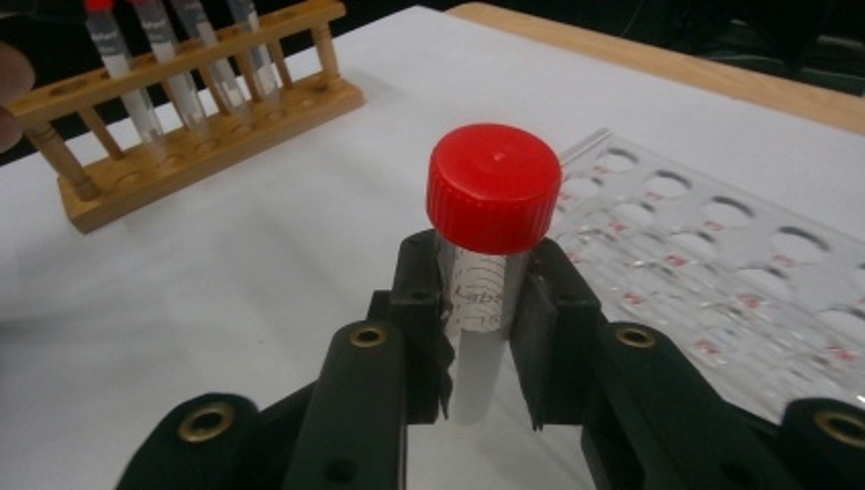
in this photo, which way does the red cap near (494, 182) have to slide to end up at the wooden test-tube rack near (113, 186): right or left? left
If the gripper picked up the red cap near (494, 182), would it bring it closer to the camera or farther from the camera to place it at the wooden test-tube rack near (113, 186)? farther
The small tube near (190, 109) is the target. Which way does the red cap near (494, 182) have to move in the image to reach it, right or left? left
